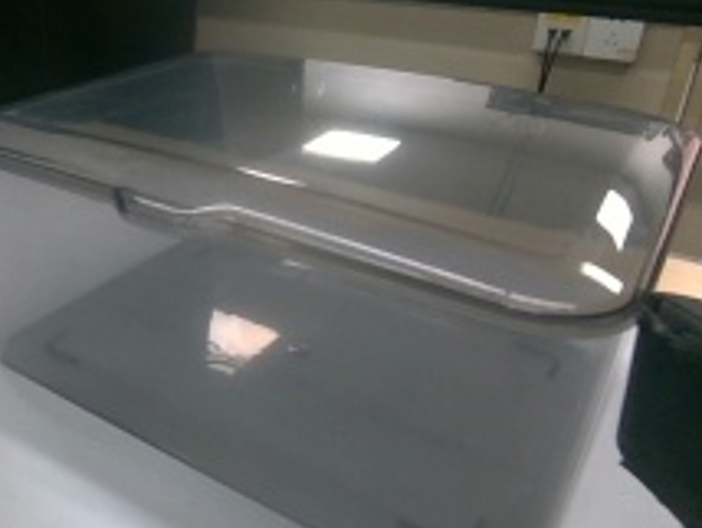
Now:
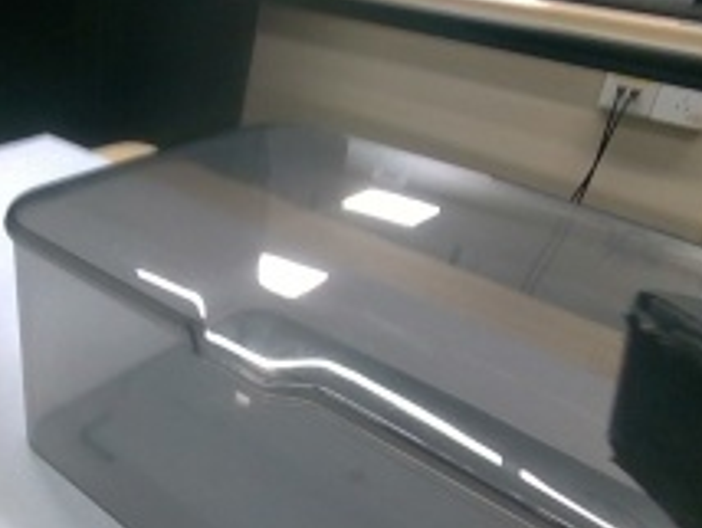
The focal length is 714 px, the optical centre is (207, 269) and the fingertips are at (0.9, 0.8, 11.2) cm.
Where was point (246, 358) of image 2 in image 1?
[168, 209]
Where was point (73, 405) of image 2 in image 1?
[38, 325]
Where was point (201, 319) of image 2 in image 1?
[131, 187]
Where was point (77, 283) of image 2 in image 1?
[22, 182]
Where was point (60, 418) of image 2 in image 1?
[27, 336]
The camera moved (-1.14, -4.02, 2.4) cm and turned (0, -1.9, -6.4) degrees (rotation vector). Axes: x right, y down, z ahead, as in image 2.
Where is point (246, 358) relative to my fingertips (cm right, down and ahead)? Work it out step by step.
Same point in image 1: (168, 209)
Lens distortion: small
Without the rotation = (168, 209) rotated by (0, 1.9, 6.4) degrees = (199, 206)
Parallax in y = 206 - 358 = -152 px
Pixels from centre = 206 - 269 = -63 px
Depth = (focal length × move down - pixels from centre × move ahead) / parallax = (714 × (-4.02) - (-63) × 2.4) / (-152) = (-2870.28 - (-151.2)) / (-152) = -2719.08 / (-152) = 17.9 cm
Right of the camera = (x - centre x) × depth / focal length = (246 - 207) × 17.9 / 714 = 1.0 cm
Down from the camera = (y - centre y) × depth / focal length = (358 - 269) × 17.9 / 714 = 2.2 cm
From the fingertips = (right, down, depth) - fingertips = (1.0, 2.2, 17.9) - (0.9, 0.8, 11.2) = (0.1, 1.4, 6.7) cm
Between the fingers? no
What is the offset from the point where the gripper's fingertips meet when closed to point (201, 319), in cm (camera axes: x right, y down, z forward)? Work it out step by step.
Same point in image 1: (131, 187)
Lens distortion: small
Without the rotation = (131, 187) rotated by (0, 1.9, 6.4) degrees = (164, 181)
Parallax in y = 181 - 319 = -138 px
Pixels from centre = 181 - 269 = -88 px
Depth = (focal length × move down - pixels from centre × move ahead) / parallax = (714 × (-4.02) - (-88) × 2.4) / (-138) = (-2870.28 - (-211.2)) / (-138) = -2659.08 / (-138) = 19.3 cm
Right of the camera = (x - centre x) × depth / focal length = (201 - 207) × 19.3 / 714 = -0.2 cm
Down from the camera = (y - centre y) × depth / focal length = (319 - 269) × 19.3 / 714 = 1.4 cm
From the fingertips = (right, down, depth) - fingertips = (-0.2, 1.4, 19.3) - (0.9, 0.8, 11.2) = (-1.1, 0.6, 8.1) cm
Between the fingers? no
